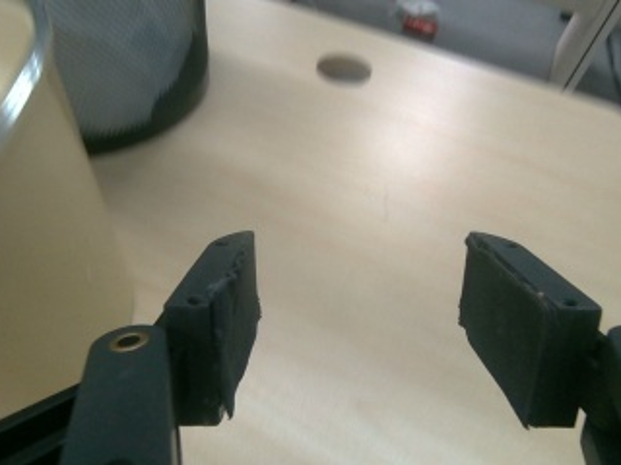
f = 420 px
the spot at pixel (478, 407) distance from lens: 7.8 in
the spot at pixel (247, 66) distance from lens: 14.0 in
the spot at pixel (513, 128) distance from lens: 13.1 in
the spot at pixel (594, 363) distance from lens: 2.6 in
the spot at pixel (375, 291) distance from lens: 9.2 in
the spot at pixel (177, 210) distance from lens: 10.2 in
